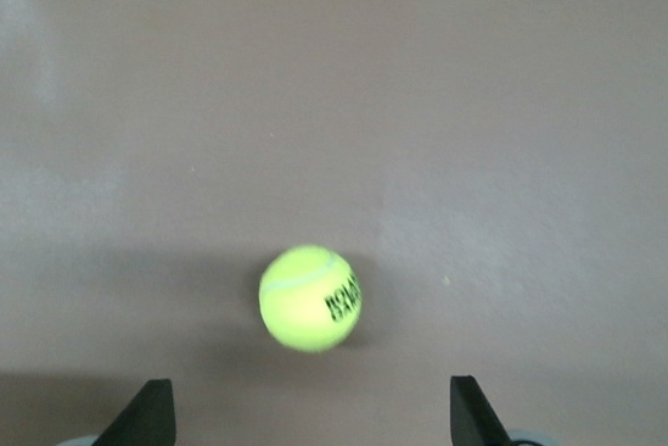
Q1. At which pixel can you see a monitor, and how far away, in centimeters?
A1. No monitor in this image

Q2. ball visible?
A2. Yes

